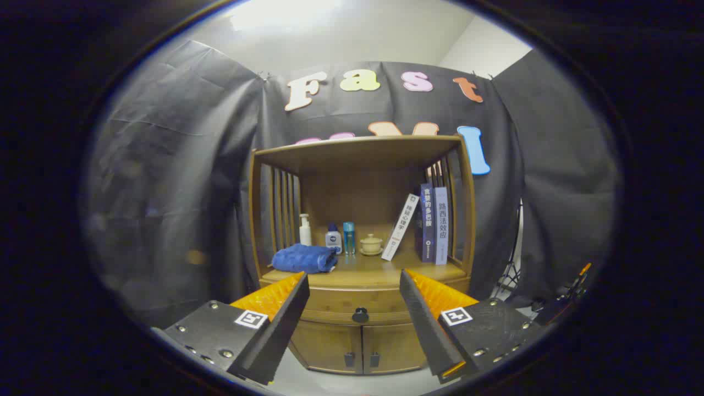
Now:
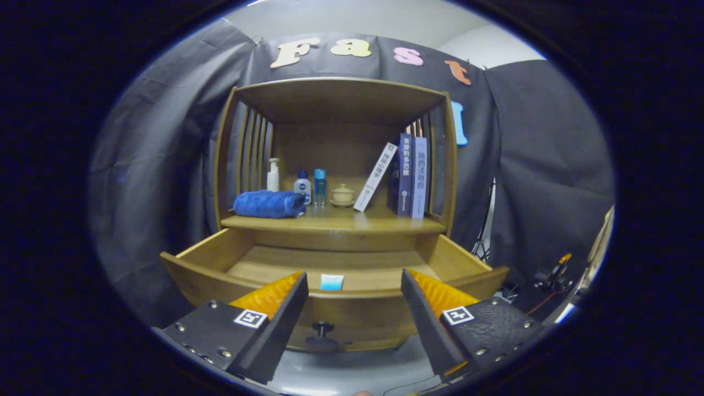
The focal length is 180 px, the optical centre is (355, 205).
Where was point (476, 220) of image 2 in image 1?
[504, 246]
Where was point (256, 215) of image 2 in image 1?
[292, 270]
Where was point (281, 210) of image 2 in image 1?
[315, 268]
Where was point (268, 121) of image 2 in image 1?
[293, 175]
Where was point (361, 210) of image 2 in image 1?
[388, 259]
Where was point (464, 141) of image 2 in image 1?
[486, 168]
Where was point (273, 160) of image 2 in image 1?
[303, 216]
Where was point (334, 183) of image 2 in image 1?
[363, 233]
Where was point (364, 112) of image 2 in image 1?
[383, 161]
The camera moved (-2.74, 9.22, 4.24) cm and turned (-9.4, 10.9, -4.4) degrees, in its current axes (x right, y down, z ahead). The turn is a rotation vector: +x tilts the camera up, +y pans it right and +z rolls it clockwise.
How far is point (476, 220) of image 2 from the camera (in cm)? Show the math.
Match in image 1: (504, 246)
Lens distortion: too large to triangulate
Estimated depth: about 88.3 cm
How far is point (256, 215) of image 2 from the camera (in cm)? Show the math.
Match in image 1: (292, 270)
Lens distortion: too large to triangulate
Estimated depth: about 39.4 cm
